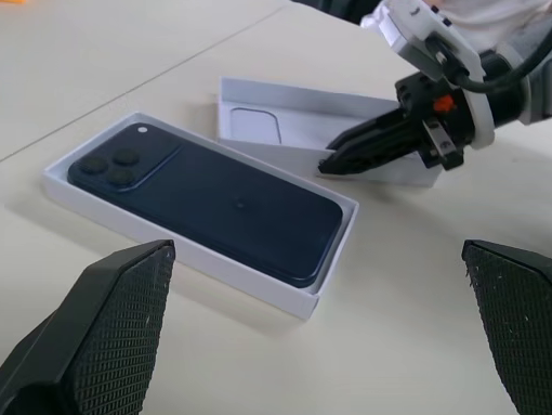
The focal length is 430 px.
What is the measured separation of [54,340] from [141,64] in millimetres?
361

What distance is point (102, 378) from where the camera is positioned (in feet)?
0.213

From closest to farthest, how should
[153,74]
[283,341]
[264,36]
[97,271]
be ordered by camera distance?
[97,271]
[283,341]
[153,74]
[264,36]

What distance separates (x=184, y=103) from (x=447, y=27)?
8.09 inches

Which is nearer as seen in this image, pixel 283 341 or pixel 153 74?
pixel 283 341

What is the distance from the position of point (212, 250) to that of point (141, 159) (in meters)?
0.081

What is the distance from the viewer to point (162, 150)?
0.272 metres

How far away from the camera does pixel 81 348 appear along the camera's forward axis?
6.0cm

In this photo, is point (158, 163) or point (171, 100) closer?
point (158, 163)

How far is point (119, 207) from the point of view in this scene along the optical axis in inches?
9.16

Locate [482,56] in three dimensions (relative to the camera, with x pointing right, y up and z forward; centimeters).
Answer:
(13.3, 9.7, 27.2)

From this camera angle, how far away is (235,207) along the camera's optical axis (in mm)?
249

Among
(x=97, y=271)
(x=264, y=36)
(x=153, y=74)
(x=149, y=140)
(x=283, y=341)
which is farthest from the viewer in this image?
(x=264, y=36)

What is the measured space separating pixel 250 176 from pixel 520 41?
192 mm

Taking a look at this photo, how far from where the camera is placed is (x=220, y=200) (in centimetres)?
25.0

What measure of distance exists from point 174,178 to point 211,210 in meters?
0.033

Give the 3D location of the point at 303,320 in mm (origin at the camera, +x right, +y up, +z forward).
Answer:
(15, -60, 226)

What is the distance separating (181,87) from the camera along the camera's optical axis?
36.8 centimetres

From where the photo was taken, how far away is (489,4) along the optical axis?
102.4 centimetres

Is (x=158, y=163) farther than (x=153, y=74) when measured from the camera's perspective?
No

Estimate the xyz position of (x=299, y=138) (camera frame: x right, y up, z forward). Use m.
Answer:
(0.019, 0.056, 0.346)

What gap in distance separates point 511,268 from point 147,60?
37.6 centimetres

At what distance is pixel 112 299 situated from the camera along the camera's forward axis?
0.229 feet
